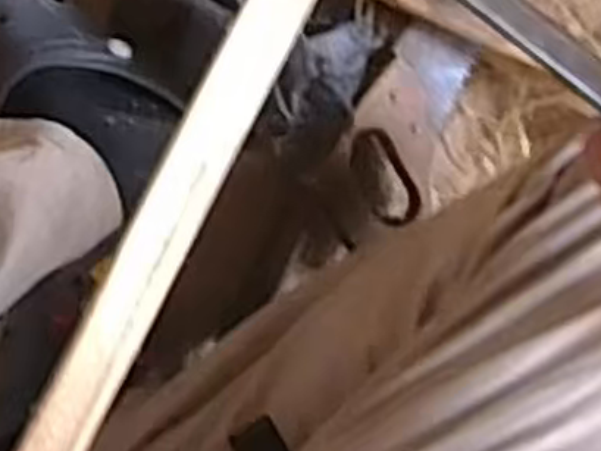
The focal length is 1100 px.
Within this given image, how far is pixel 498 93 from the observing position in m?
0.810

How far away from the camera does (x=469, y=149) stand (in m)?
0.815

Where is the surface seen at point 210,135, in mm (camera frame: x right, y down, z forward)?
(-35, -35, 430)

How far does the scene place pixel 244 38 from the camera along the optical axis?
0.435 meters

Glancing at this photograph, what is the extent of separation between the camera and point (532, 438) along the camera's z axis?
54.3 centimetres

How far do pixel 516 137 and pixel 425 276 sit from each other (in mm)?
228

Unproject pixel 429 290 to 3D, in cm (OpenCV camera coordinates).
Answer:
(7.1, 3.5, 61.8)

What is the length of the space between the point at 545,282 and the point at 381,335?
3.80 inches

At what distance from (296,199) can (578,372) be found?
0.870ft

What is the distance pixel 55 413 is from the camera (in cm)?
41.7

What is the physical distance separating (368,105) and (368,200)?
0.250 feet

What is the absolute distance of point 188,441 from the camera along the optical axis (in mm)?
643

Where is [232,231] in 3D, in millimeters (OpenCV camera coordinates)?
(-48, 4, 772)

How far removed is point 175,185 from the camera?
1.398ft

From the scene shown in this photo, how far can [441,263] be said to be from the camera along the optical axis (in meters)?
0.623

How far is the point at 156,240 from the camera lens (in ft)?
1.397
